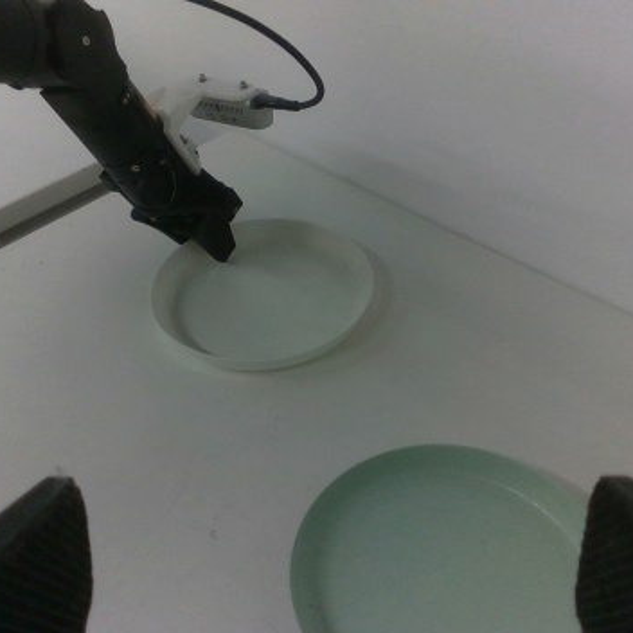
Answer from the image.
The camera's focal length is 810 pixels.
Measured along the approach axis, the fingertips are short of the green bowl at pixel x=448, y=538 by 0.329 m.
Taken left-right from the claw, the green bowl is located 0.091 m to the right.
